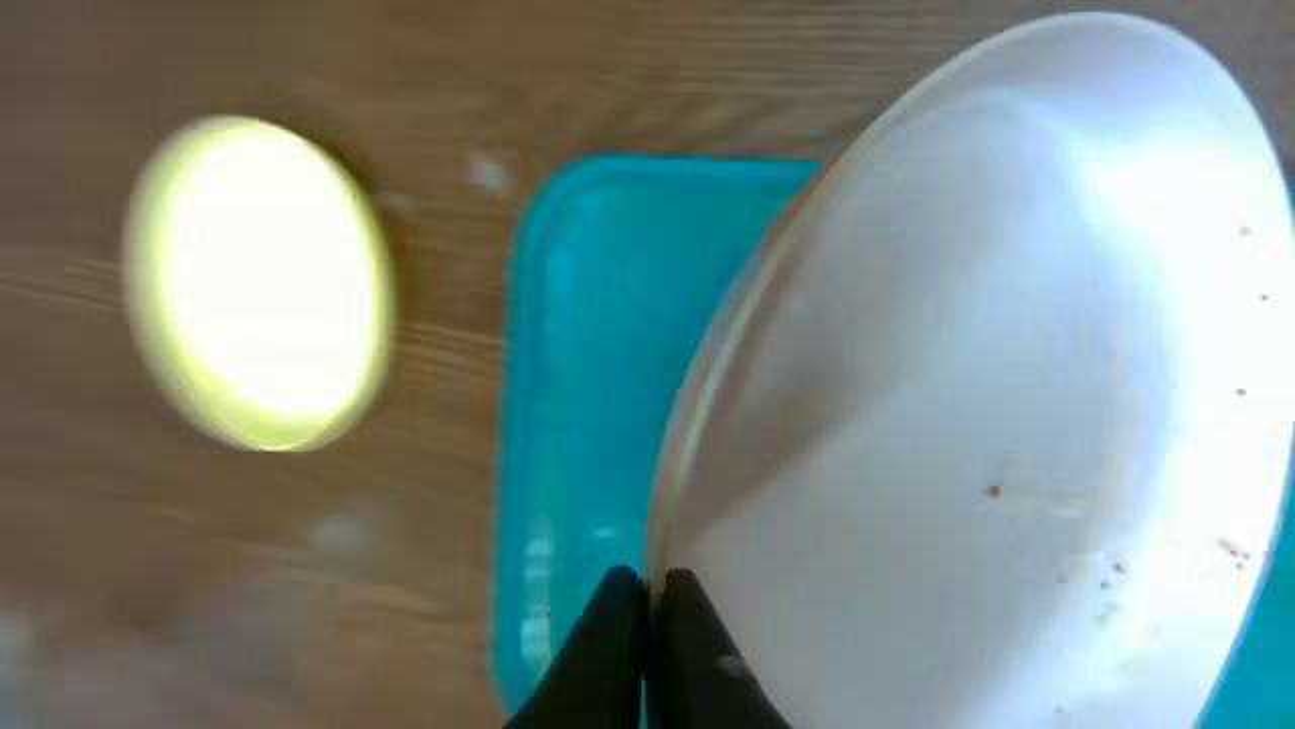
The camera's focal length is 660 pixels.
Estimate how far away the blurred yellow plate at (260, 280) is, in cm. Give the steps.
Actual size: about 18.6 cm
Edge pixels: (259, 120), (259, 450)
Size in the image = 450 - 120 = 330 px
Depth = focal length * actual size / size in the image = 660 * 18.6 / 330 = 37.2 cm
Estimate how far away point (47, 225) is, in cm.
45.0
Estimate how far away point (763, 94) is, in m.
0.276
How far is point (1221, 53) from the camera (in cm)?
22.3
